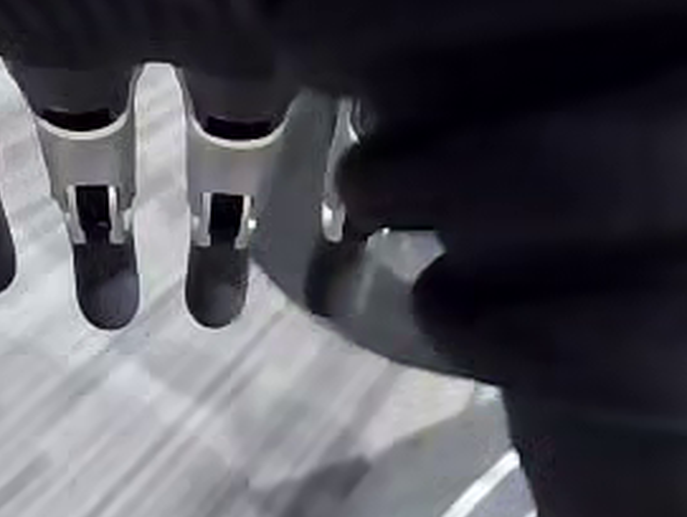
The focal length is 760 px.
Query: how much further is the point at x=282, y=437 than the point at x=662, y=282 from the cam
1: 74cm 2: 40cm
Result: 1
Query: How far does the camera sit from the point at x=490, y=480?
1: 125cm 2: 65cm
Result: 2
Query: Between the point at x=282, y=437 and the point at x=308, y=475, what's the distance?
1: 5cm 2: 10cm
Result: 1
